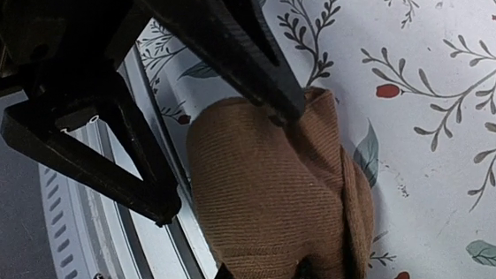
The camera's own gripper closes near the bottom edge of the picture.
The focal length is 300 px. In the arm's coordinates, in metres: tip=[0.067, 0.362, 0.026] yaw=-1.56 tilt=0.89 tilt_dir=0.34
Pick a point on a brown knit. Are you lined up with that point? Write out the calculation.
Brown knit: at (282, 196)
Where the gripper would land, going straight down: (267, 271)
Gap right in the image ≈ 0.013 m
Gap up in the image ≈ 0.023 m
Image right, in the arm's axes = (cos(yaw), sin(yaw)) = (cos(-1.56), sin(-1.56)) = (0.011, -1.000)
Image up, in the arm's axes = (-sin(yaw), cos(yaw)) = (1.000, 0.011)
Move = gap right * image right + gap up * image up = 0.013 * (0.011, -1.000) + 0.023 * (1.000, 0.011) = (0.023, -0.013) m
New position = tip + move = (0.067, 0.362) + (0.023, -0.013) = (0.090, 0.349) m
Length of the move = sqrt(0.023^2 + (-0.013)^2) = 0.026 m
Lined up (within 0.02 m)? 0.026 >= 0.02, so no
